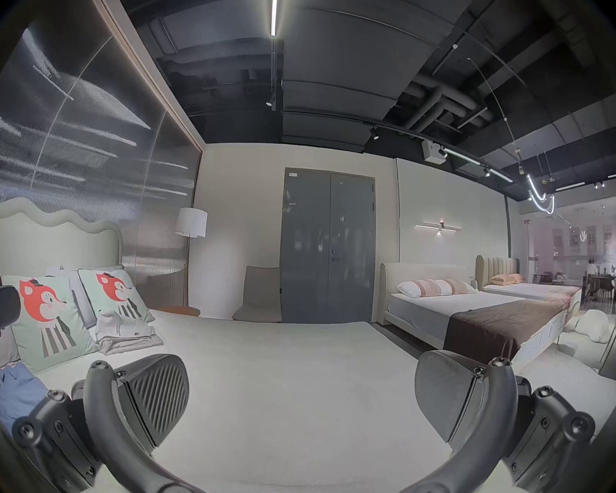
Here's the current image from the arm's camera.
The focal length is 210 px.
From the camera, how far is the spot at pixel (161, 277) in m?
1.96 meters
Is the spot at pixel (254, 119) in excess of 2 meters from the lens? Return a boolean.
true
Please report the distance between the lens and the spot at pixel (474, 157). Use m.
2.47 meters
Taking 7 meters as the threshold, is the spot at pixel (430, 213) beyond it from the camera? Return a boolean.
false
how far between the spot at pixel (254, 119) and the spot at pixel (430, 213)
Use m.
3.44 meters
